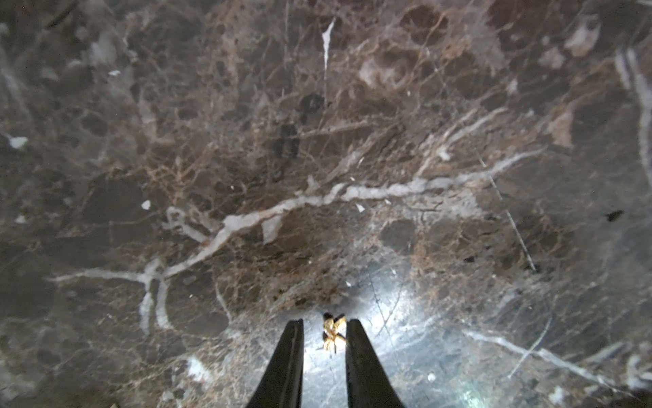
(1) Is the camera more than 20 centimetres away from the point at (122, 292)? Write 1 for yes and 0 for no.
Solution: 0
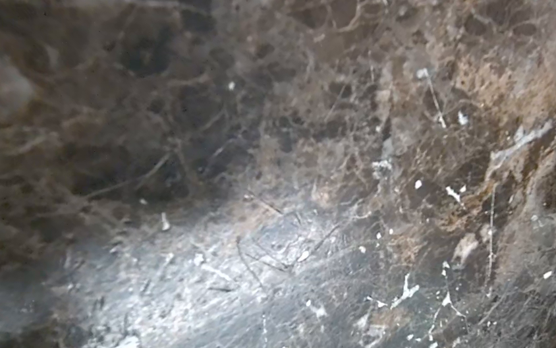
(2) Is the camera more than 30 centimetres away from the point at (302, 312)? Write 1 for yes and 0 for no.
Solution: 0
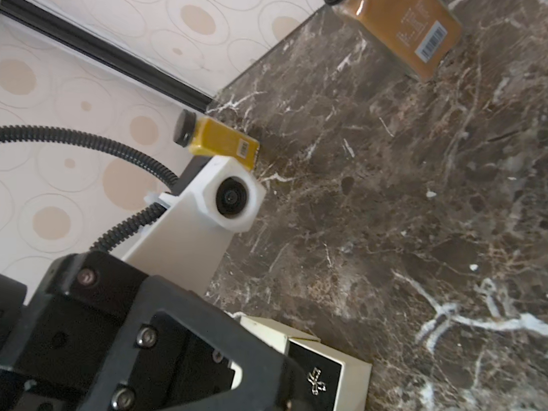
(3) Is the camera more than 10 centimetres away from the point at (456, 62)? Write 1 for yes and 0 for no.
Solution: 1
